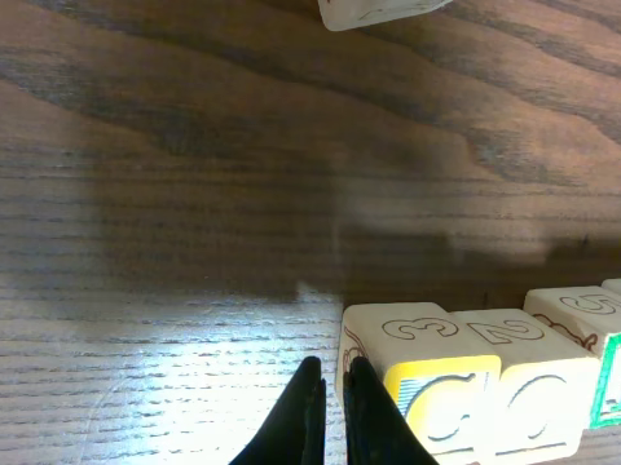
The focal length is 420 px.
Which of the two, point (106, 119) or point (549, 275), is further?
point (549, 275)

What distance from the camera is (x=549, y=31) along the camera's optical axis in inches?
4.28

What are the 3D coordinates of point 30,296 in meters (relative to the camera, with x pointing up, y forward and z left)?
(-0.014, 0.097, 0.063)

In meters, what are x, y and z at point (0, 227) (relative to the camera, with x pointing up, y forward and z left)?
(0.001, 0.093, 0.066)

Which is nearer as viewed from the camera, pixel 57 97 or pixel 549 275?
pixel 57 97

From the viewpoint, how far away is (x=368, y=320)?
107 millimetres

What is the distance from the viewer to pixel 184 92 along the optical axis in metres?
0.094

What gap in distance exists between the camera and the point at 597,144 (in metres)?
0.121

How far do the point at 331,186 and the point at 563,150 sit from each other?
0.232 feet

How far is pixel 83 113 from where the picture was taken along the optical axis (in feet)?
0.297

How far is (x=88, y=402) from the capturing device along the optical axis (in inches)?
4.19

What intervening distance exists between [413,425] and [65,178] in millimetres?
93

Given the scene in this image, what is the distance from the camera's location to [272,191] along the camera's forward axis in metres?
0.103

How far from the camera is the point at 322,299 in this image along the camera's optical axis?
4.47 inches

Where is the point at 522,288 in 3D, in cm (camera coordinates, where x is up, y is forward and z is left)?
(-1.8, 12.8, -6.6)

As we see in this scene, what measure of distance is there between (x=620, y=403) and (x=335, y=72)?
11.3 cm

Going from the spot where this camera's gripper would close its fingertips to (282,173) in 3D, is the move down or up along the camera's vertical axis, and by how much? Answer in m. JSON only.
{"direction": "up", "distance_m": 0.048}

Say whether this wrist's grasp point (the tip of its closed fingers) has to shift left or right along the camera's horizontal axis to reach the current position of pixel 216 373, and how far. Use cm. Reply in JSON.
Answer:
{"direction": "left", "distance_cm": 2.9}

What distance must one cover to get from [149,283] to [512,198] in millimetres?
101

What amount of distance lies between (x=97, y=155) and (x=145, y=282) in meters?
0.031

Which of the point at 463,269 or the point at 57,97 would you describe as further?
the point at 463,269

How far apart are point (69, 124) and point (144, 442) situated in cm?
8.2

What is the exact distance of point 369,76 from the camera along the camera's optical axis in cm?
10.2

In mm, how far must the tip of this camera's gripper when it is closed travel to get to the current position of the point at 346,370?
16

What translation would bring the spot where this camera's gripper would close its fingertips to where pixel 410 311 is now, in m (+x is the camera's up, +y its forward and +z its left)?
(0.012, 0.017, -0.023)
